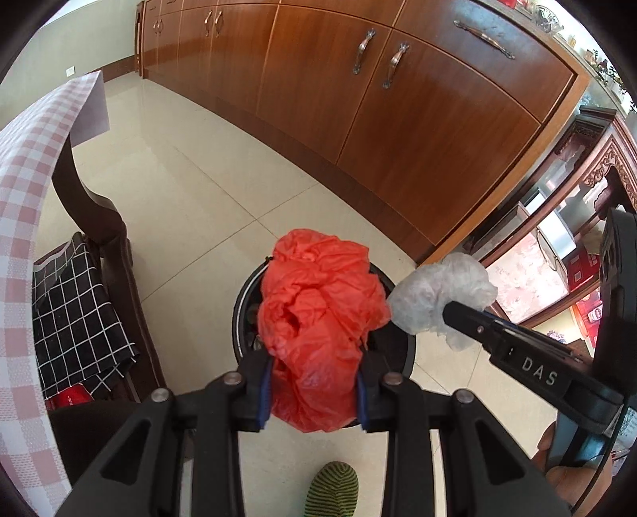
<question>how wide is the red plastic bag located at (323, 300), more than 6.9cm? Yes or no?</question>
<answer>No</answer>
<question>Checking: how far is the red plastic bag located at (323, 300) from my camera right now?</question>
<answer>Roughly 9.3cm</answer>
